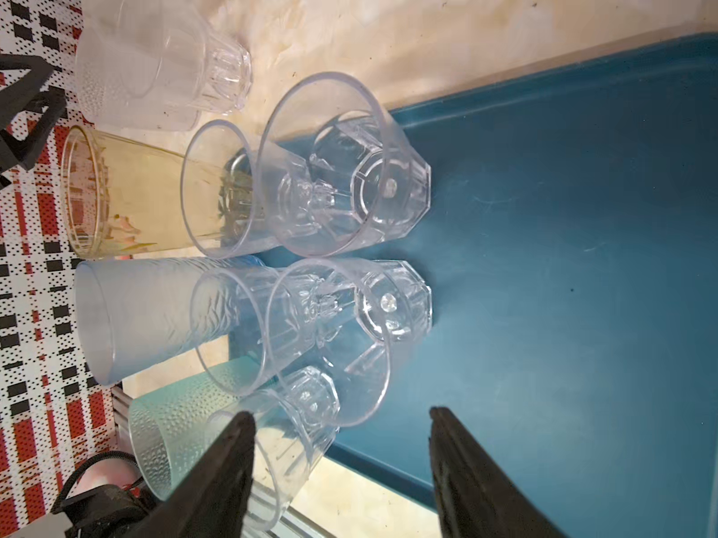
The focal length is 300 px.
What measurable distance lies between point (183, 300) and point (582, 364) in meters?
0.269

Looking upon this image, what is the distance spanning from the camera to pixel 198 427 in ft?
0.773

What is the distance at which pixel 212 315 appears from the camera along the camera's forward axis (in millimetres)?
246

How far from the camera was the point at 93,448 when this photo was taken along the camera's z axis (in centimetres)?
56.9

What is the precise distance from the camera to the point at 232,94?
0.934ft

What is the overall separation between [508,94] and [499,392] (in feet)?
0.569

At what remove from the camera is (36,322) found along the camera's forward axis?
0.493 meters

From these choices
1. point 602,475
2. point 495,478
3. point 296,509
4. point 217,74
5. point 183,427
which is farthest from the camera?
point 296,509

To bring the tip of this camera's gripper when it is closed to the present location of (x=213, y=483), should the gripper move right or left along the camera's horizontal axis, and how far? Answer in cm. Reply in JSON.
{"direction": "left", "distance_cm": 2.6}

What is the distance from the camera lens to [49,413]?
0.510 meters

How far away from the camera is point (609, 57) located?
162mm

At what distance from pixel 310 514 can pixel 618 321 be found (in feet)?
1.028

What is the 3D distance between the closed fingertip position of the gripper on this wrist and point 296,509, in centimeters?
30.1

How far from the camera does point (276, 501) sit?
0.635 feet

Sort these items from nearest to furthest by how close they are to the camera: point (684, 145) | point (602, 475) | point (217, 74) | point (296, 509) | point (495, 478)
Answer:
point (495, 478) < point (684, 145) < point (602, 475) < point (217, 74) < point (296, 509)

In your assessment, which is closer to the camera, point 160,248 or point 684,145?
point 684,145

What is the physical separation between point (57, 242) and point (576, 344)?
757 mm

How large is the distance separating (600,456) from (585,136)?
16.7 cm

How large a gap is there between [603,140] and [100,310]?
0.311 metres

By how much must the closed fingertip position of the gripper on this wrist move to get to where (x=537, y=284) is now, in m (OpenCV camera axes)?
(0.112, -0.041, 0.093)

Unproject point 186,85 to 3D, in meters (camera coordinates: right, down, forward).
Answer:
(-0.148, -0.146, 0.246)

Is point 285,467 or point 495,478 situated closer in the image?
point 495,478

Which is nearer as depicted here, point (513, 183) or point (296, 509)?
point (513, 183)

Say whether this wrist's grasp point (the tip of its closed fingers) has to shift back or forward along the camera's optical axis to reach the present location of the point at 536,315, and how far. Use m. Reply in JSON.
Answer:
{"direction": "forward", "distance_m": 0.095}

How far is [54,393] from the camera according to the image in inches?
20.33

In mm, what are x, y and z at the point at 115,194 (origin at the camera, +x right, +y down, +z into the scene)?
(-162, -46, 188)

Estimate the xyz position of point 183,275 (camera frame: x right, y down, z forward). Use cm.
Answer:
(-14.2, 0.5, 23.4)
